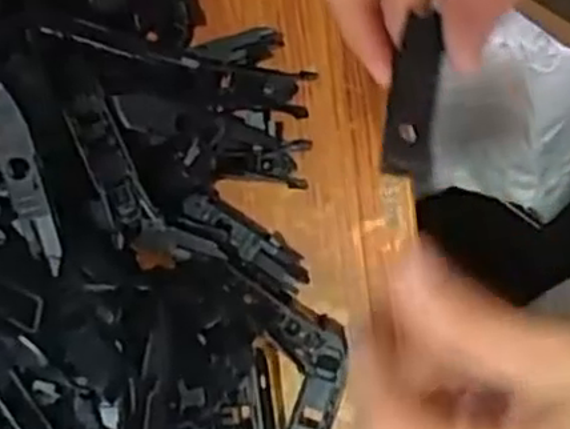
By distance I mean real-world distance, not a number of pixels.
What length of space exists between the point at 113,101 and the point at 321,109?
9.1cm

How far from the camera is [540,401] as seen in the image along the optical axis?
24.2 centimetres

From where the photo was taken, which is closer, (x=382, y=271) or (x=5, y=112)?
(x=5, y=112)

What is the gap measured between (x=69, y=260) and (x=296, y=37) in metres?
0.14

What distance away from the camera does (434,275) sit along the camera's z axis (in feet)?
0.81

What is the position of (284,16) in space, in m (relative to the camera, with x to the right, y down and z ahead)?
(0.000, -0.087, 0.376)

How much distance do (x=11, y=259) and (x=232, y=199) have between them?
0.10 meters

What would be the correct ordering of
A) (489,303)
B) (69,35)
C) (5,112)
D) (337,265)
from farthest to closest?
(337,265) > (69,35) > (5,112) > (489,303)

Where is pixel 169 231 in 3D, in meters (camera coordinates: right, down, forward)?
(-0.044, 0.006, 0.331)

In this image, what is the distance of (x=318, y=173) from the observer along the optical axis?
14.32 inches

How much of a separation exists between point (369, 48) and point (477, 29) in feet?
0.12

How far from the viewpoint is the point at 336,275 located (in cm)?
35.7

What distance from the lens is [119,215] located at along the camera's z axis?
331 mm

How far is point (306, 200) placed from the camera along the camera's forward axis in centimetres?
36.3

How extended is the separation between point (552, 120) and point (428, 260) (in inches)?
9.55

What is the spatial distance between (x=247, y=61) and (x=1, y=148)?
0.12m

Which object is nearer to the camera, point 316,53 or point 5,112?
point 5,112

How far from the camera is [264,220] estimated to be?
36.4cm

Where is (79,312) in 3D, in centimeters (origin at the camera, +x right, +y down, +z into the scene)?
(-7.4, 3.5, 32.0)

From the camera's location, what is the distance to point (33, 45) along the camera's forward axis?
12.05 inches

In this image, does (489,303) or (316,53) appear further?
(316,53)

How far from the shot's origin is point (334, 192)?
0.36 m

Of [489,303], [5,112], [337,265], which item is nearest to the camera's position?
[489,303]
